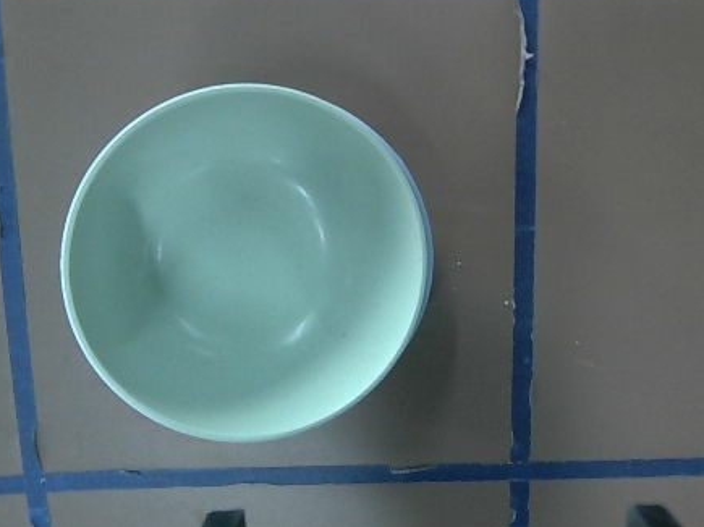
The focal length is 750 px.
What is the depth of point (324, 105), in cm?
28.3
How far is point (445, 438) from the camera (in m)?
0.370
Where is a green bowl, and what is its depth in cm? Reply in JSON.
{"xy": [246, 243], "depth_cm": 33.8}
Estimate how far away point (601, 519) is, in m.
0.377
